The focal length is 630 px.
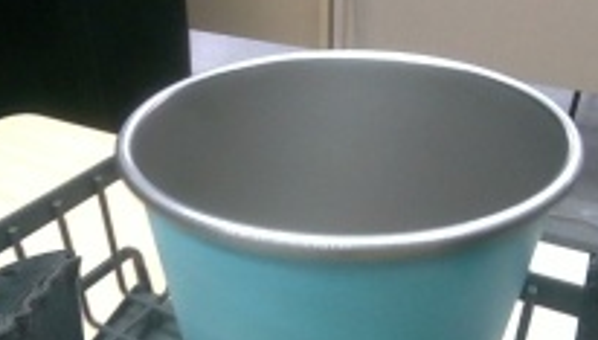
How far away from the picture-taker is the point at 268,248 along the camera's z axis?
0.094 metres

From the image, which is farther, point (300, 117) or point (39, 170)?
point (39, 170)

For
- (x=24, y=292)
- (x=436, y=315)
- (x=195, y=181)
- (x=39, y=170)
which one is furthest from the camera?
(x=39, y=170)

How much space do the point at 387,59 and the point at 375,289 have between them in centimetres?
8.2

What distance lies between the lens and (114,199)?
41.4 cm

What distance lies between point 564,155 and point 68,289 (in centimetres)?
8.6

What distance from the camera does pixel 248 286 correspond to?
0.333ft

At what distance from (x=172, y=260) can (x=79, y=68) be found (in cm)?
129.5

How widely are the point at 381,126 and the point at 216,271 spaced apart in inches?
3.04

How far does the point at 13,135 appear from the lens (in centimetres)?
50.7

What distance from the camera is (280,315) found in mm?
102

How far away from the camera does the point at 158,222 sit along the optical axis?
11.0 centimetres

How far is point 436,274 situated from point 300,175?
0.263ft

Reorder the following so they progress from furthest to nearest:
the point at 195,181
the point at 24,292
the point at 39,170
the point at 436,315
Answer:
the point at 39,170, the point at 195,181, the point at 436,315, the point at 24,292

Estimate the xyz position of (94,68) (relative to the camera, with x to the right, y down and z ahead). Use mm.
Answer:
(-429, -210, 1330)

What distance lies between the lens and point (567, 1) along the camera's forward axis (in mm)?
1374

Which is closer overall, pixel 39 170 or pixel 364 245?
pixel 364 245

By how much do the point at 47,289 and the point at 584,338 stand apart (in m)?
0.078

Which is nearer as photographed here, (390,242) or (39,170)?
(390,242)

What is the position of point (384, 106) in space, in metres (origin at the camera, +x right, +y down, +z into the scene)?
(0.022, -0.016, 0.165)

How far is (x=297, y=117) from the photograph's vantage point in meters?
0.169

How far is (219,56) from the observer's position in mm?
2313

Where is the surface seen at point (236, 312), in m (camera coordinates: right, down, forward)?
(-0.011, 0.025, 0.107)
